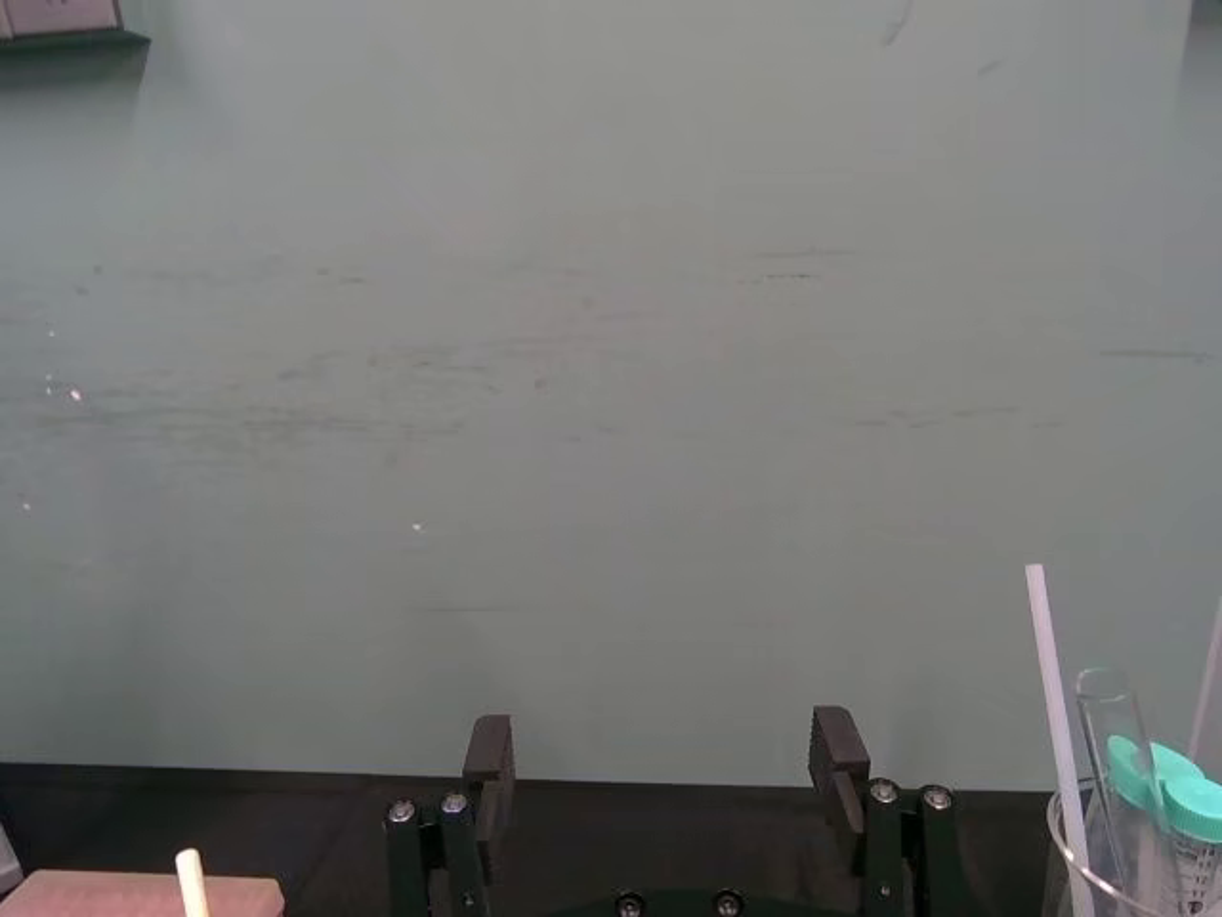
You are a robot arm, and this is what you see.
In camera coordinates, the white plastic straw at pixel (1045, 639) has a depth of 302 mm.
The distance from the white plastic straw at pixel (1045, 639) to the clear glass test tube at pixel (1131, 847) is 76 mm.
